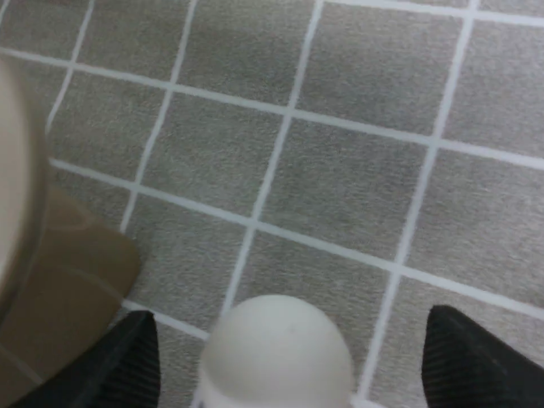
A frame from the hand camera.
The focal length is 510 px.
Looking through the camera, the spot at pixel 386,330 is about 14.7 cm away.
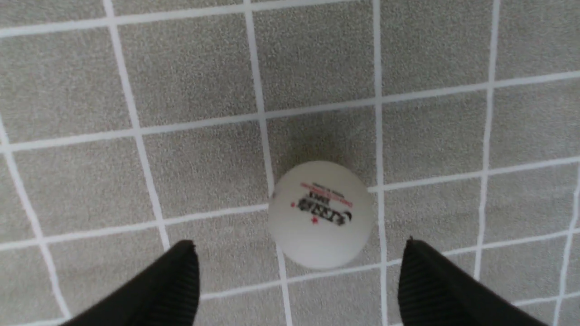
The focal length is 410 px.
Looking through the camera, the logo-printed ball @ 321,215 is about 14.4 cm away.
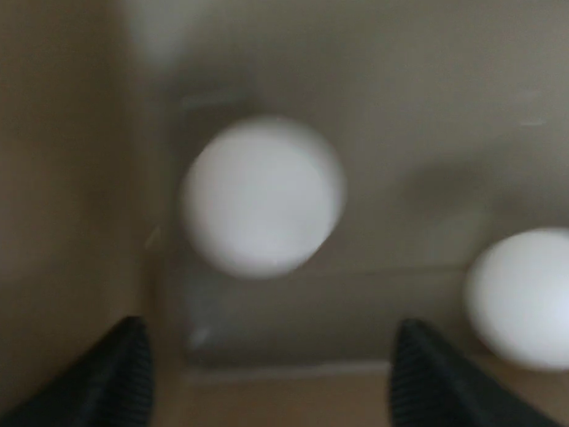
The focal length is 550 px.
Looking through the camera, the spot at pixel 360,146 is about 16.1 cm away.
